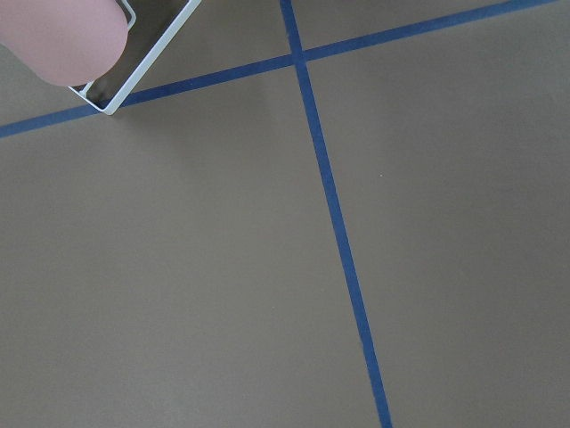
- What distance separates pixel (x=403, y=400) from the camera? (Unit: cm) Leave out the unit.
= 36.2
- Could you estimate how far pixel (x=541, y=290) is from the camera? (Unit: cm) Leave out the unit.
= 35.9
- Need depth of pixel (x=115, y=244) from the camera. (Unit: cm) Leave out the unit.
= 36.6
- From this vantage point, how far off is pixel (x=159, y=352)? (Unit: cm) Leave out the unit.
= 36.7
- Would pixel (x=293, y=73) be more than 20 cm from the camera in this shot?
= yes
